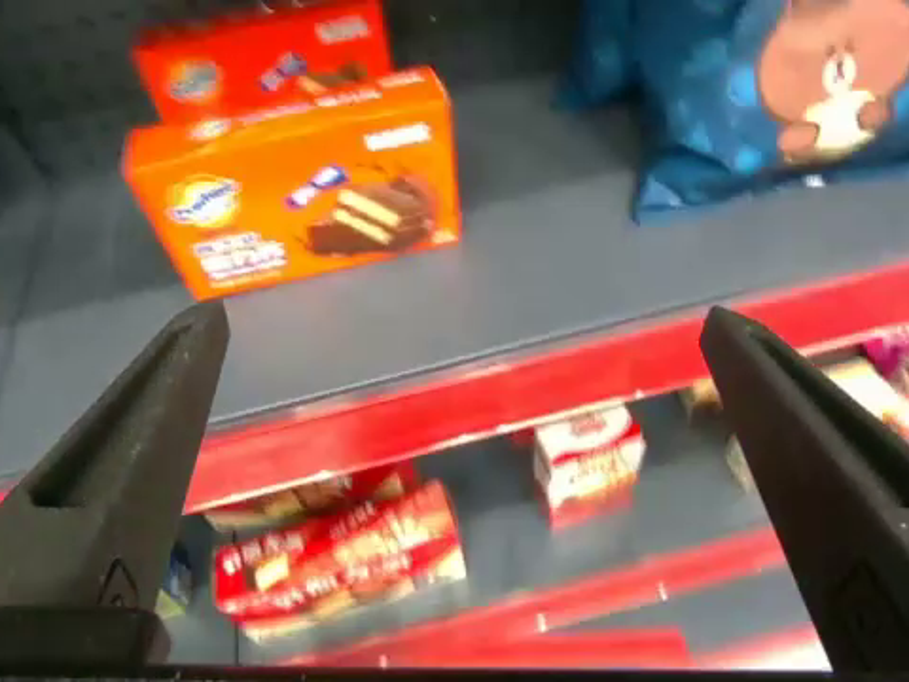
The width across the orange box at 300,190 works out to 0.112 metres.
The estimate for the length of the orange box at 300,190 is 0.189 metres.
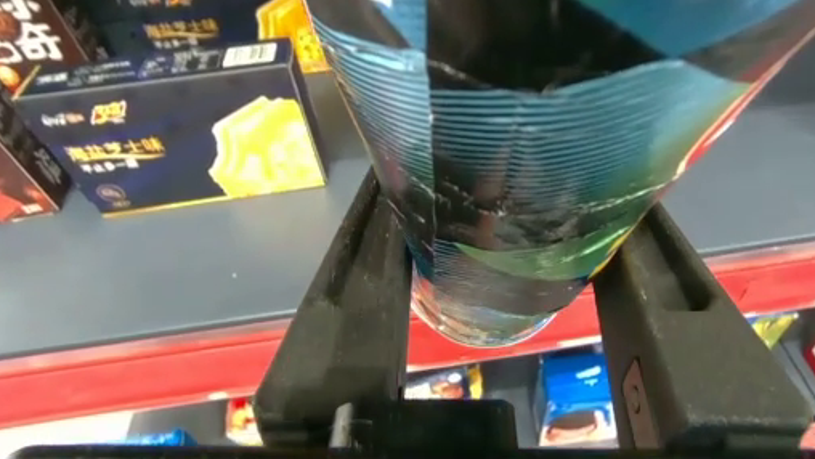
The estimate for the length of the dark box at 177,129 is 0.157 metres.
